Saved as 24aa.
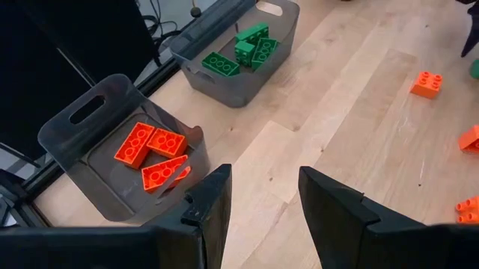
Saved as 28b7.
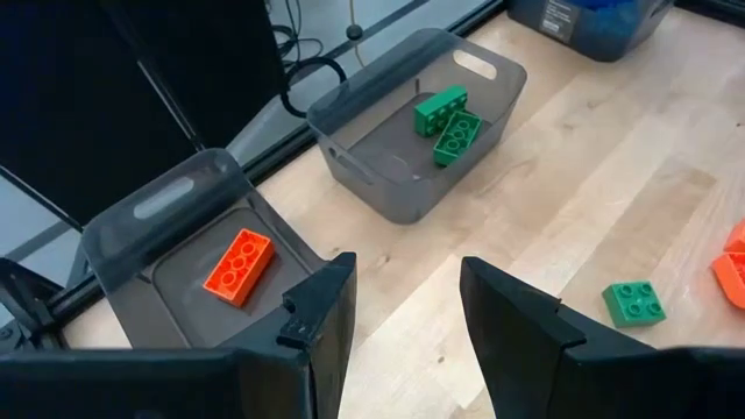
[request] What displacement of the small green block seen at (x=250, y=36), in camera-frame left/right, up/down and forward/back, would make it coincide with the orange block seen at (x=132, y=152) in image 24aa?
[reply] 0.172 m to the left, 0.202 m down, 0.084 m back
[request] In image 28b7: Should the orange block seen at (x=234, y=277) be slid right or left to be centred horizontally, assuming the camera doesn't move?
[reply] Right
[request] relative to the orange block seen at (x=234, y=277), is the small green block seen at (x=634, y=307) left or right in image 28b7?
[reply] Right
